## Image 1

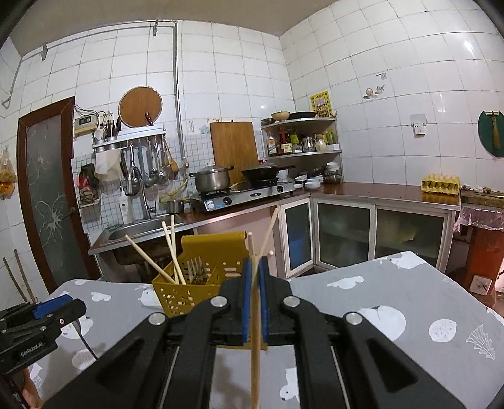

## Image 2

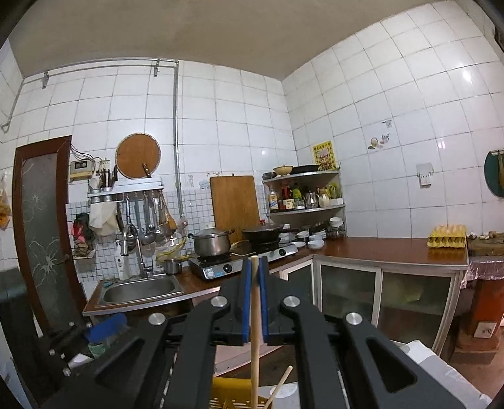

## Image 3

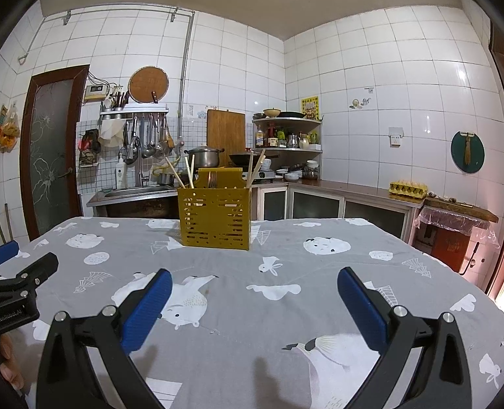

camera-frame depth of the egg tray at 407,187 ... 1.13 m
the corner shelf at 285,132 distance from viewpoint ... 2.12 m
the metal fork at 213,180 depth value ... 0.46 m
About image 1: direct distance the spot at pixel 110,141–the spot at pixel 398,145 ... 2.20 m
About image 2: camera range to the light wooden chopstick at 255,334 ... 0.10 m
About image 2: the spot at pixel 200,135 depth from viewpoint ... 1.64 m
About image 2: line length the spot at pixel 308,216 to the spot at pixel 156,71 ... 2.07 m
